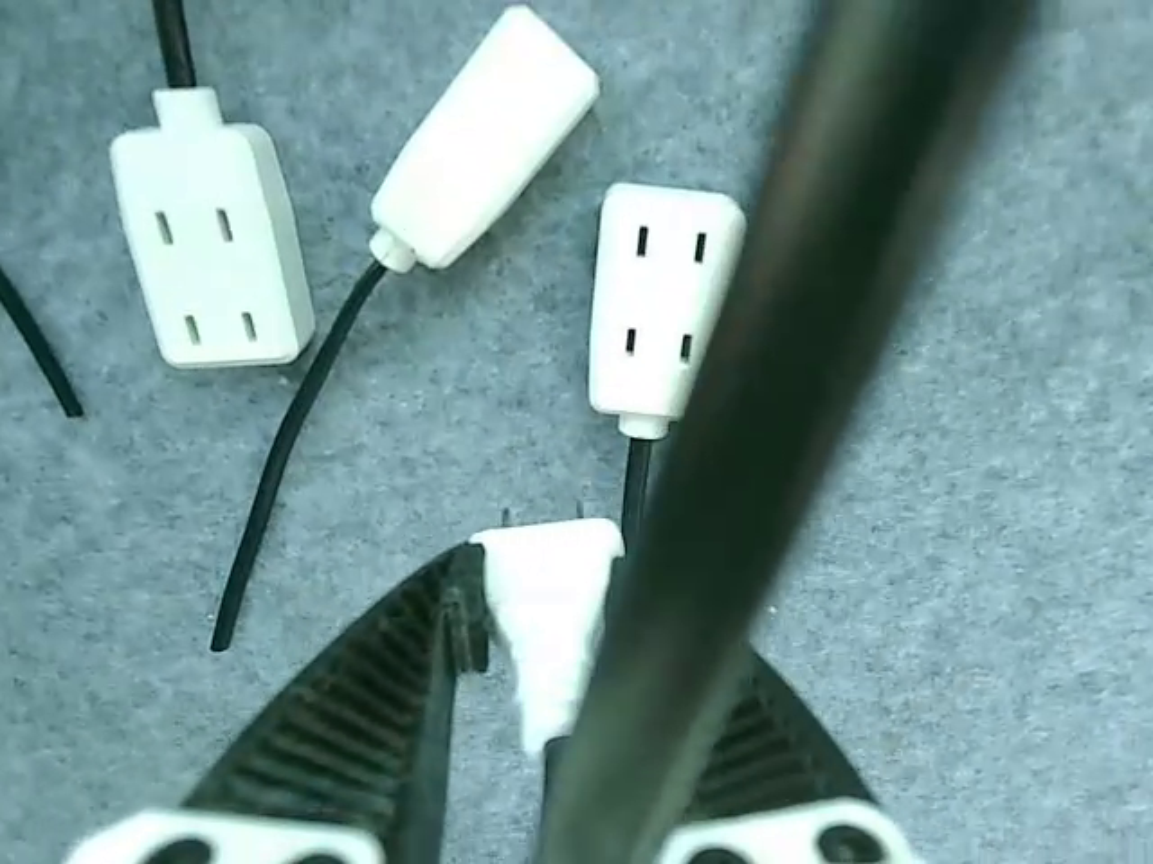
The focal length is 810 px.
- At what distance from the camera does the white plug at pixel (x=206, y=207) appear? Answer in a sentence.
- The white plug at pixel (x=206, y=207) sits 16.5 cm from the camera.
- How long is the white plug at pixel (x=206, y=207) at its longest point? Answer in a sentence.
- At its longest, the white plug at pixel (x=206, y=207) measures roughly 5.6 cm.
